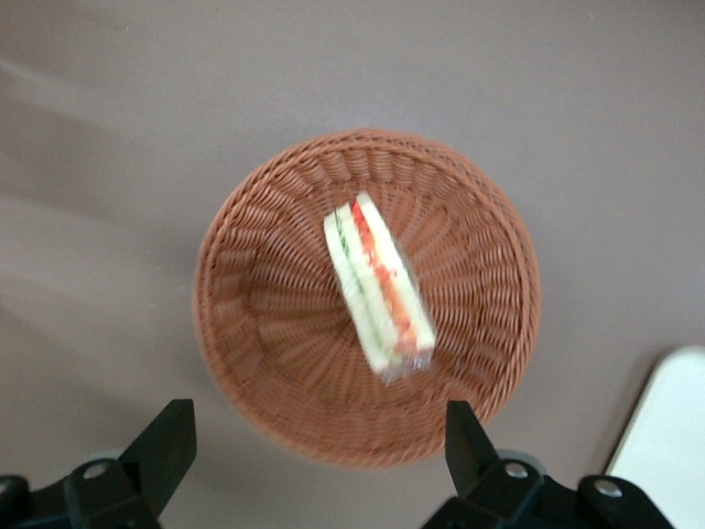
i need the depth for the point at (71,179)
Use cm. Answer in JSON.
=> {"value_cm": 40.1}
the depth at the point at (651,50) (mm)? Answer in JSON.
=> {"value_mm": 382}
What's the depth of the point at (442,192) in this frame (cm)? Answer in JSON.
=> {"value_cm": 36.9}
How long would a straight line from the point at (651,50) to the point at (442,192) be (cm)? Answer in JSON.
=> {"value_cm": 23.1}
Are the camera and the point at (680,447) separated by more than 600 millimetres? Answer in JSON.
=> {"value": false}
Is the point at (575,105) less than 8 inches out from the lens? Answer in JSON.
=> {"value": false}
